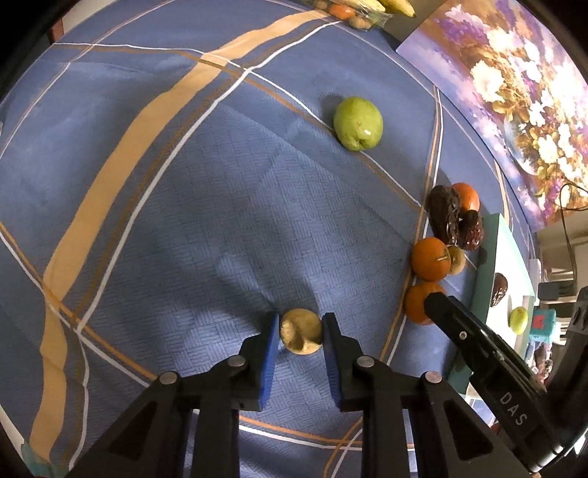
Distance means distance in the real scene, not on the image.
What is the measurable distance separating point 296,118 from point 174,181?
9.4 centimetres

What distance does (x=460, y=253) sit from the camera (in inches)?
6.32

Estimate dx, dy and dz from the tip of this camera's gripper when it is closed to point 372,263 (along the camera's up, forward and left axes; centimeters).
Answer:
(3.2, 1.7, -5.2)

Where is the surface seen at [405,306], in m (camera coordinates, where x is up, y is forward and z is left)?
(-0.036, 0.152, -0.081)

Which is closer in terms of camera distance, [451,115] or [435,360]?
[435,360]

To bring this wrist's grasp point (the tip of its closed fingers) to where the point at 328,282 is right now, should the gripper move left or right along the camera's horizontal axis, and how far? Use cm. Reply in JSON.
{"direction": "right", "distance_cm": 1.9}

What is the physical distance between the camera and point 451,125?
0.733 ft

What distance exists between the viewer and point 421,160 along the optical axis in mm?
183

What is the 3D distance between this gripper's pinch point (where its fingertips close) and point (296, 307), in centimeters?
0.8

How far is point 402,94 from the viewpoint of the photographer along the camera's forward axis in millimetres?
191

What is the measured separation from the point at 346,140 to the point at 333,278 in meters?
0.095

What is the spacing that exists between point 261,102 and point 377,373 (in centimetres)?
17.2

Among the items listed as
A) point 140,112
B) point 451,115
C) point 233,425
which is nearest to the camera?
point 233,425

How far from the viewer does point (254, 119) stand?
129 millimetres

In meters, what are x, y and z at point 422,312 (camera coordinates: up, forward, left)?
(-0.038, 0.138, -0.089)

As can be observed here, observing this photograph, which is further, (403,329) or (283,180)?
(403,329)

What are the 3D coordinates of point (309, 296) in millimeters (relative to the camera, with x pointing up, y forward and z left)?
(-22, 130, -7)

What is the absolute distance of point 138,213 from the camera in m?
0.101

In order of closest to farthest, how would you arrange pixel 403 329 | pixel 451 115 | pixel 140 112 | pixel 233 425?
pixel 233 425
pixel 140 112
pixel 403 329
pixel 451 115

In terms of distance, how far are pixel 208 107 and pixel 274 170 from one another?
6.7 centimetres

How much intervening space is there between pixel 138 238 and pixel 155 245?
12mm

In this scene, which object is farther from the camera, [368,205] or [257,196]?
[368,205]

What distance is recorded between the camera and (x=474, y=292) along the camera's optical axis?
0.634ft

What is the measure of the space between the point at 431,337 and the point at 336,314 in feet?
0.343

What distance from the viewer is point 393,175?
0.540 feet

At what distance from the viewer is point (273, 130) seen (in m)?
0.132

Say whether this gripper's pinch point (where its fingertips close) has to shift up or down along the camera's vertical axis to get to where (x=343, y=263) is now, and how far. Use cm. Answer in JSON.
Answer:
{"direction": "up", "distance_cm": 3.1}
